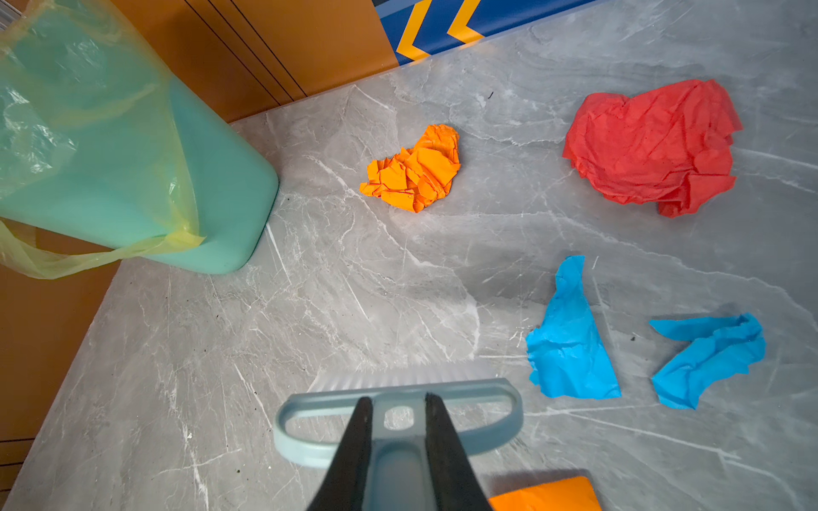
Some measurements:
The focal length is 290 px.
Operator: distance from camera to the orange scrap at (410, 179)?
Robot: 33.5 cm
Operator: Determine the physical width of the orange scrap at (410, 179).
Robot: 9.9 cm
